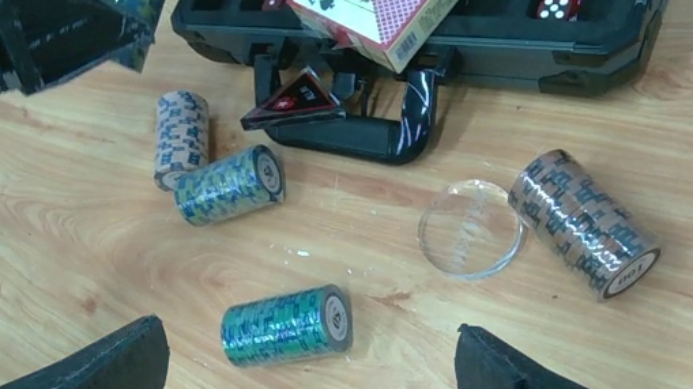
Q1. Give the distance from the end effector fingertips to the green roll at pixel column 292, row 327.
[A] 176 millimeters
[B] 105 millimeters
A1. A

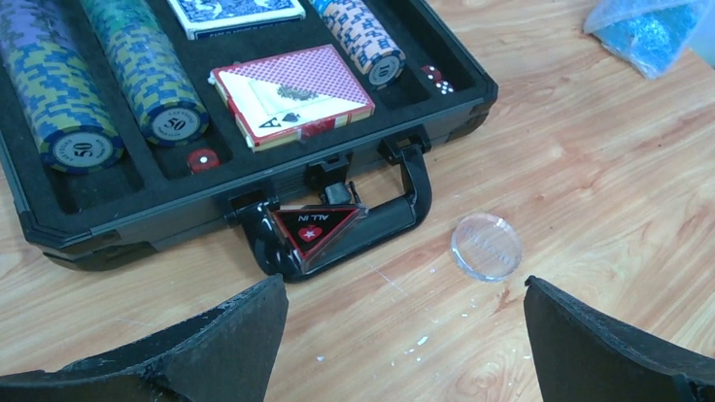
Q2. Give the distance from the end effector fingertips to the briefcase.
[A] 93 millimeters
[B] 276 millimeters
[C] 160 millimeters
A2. C

